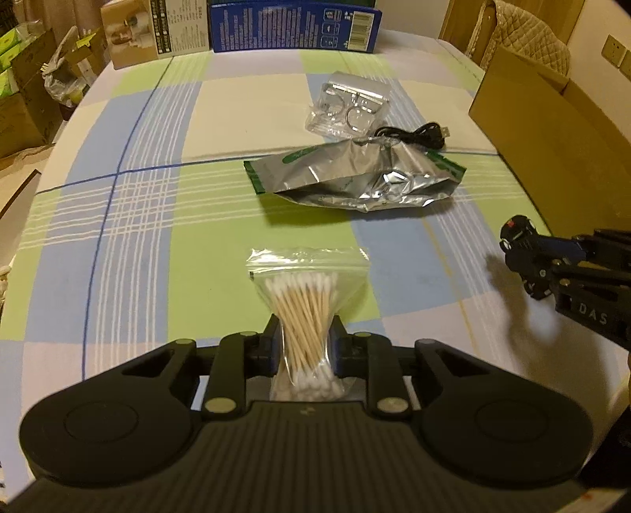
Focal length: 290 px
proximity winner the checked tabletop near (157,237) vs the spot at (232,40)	the checked tabletop near (157,237)
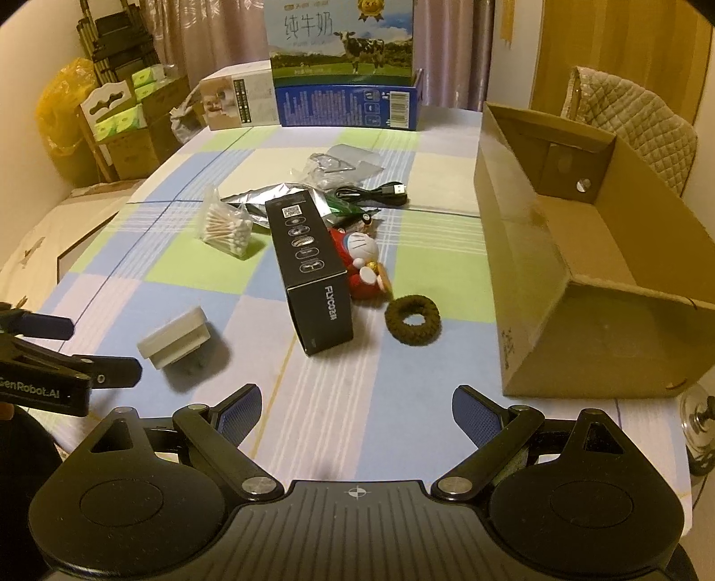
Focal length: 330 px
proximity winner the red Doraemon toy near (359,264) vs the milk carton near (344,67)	the red Doraemon toy
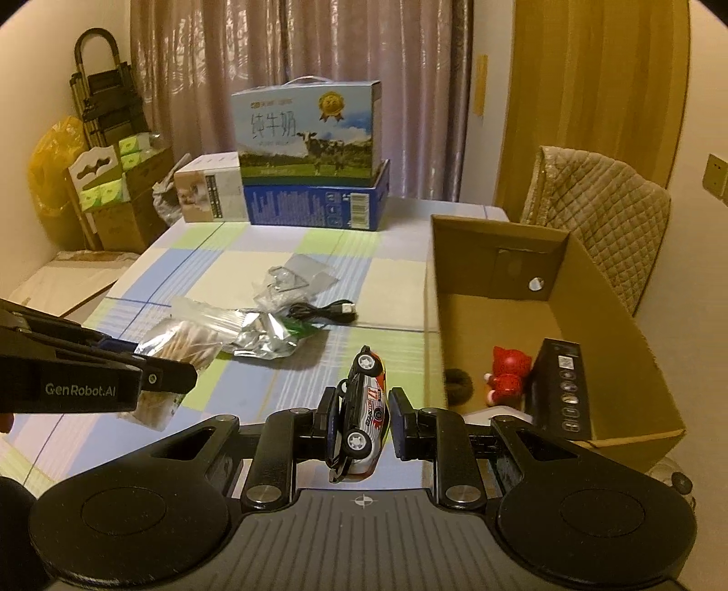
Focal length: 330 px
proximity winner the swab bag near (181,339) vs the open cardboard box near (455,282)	the swab bag
